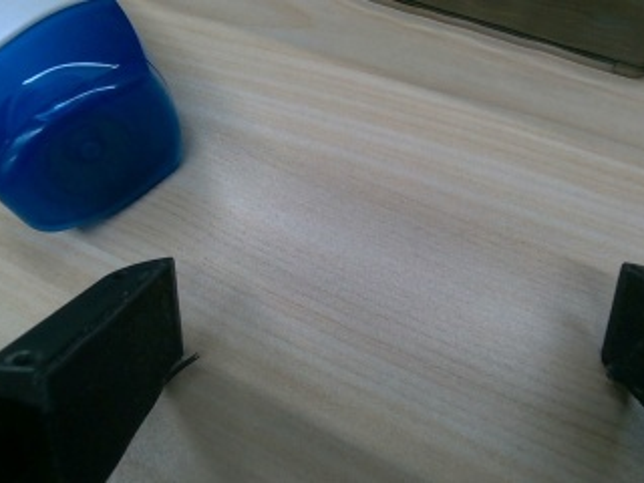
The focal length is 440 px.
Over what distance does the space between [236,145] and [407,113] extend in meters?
0.050

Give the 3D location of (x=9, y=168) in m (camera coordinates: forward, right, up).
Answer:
(0.095, -0.065, 0.015)

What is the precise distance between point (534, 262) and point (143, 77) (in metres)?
0.103

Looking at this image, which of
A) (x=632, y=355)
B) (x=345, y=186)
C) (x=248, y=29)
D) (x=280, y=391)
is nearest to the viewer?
(x=632, y=355)

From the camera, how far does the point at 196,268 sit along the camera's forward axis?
108 millimetres

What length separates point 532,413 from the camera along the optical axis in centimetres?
8.9

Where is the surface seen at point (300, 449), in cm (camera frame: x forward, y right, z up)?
(8.9, -0.4, -4.2)

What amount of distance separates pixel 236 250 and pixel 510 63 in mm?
103

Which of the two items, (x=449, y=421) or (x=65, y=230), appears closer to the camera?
(x=449, y=421)

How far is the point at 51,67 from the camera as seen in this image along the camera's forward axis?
98mm

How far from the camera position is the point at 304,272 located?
10.6 cm

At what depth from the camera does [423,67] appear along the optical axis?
5.33 inches

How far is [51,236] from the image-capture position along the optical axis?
0.378 feet

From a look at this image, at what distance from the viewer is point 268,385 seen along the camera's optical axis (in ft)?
0.311

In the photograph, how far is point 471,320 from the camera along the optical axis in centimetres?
9.8

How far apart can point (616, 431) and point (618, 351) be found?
0.073 ft

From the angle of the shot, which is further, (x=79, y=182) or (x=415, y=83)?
(x=415, y=83)

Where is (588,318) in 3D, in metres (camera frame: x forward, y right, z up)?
(0.097, 0.061, -0.018)

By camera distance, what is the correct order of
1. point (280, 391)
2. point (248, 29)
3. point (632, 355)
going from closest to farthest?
point (632, 355), point (280, 391), point (248, 29)

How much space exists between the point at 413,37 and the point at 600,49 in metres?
0.057

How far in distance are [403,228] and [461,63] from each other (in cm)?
6.3

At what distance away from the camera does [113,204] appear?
0.114 meters

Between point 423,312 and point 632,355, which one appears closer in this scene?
point 632,355
